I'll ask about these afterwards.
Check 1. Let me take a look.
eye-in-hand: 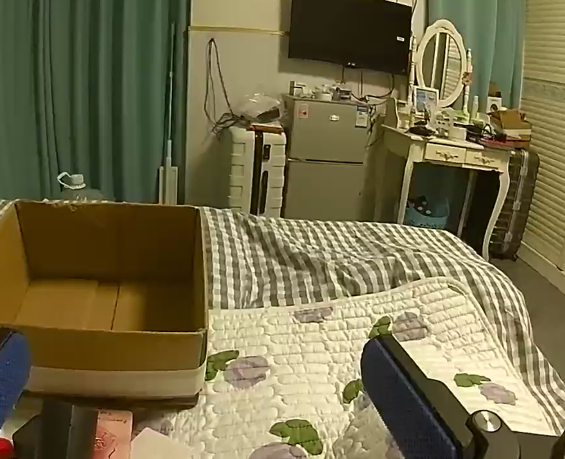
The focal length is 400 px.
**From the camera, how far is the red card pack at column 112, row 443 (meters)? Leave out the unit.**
0.26

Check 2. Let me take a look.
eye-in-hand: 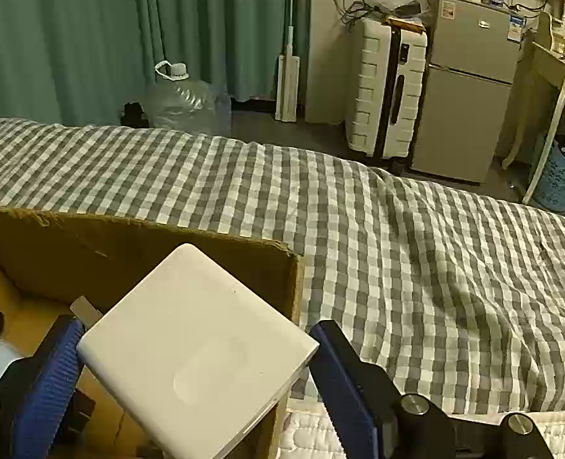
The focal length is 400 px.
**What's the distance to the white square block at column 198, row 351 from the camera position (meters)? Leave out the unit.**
0.10

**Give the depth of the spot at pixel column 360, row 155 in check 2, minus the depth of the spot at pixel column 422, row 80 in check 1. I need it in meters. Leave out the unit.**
-0.32

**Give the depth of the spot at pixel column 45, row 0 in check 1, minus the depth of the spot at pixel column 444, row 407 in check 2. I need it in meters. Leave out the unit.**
1.49

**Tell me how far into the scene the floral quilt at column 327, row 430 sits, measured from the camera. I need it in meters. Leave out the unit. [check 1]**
0.32

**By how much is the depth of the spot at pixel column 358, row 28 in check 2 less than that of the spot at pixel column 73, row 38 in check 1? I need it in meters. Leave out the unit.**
0.41

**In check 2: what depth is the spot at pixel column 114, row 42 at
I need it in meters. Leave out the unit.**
1.69

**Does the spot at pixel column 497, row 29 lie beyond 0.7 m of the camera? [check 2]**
yes

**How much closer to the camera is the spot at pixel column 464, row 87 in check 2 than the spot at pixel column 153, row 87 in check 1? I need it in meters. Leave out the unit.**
0.63

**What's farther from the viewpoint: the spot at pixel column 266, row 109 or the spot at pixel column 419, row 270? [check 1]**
spot at pixel column 266, row 109

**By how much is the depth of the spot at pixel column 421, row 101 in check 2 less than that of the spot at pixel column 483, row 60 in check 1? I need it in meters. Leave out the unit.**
0.61

